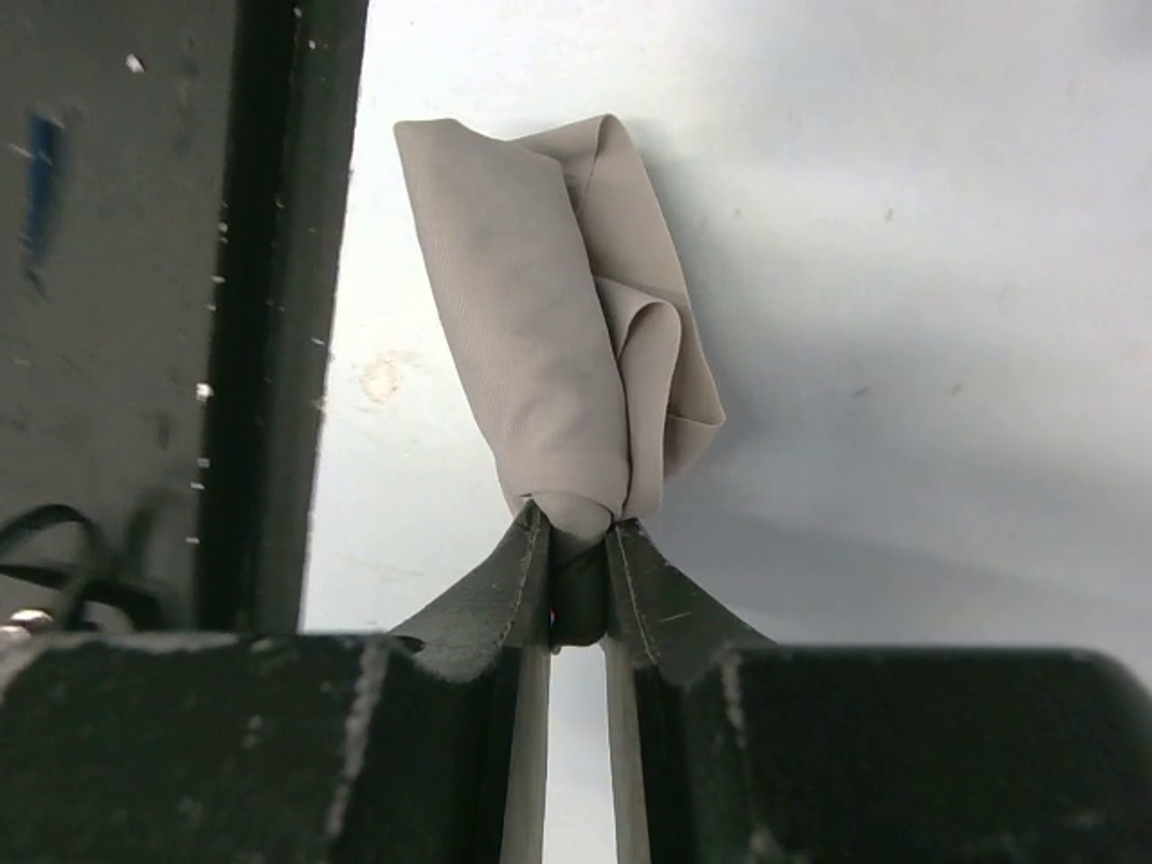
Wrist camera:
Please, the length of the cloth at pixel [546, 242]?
0.078 meters
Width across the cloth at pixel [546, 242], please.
0.049 meters
